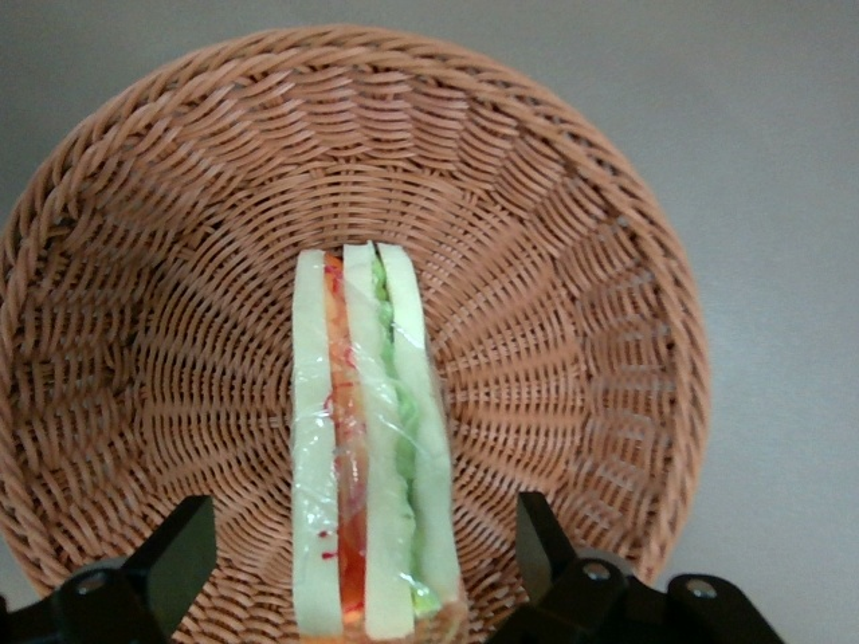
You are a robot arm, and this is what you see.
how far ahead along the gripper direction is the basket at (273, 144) About 7.9 cm.
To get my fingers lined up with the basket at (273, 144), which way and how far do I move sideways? Left: 5.6 cm.
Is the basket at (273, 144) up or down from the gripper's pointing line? Up.
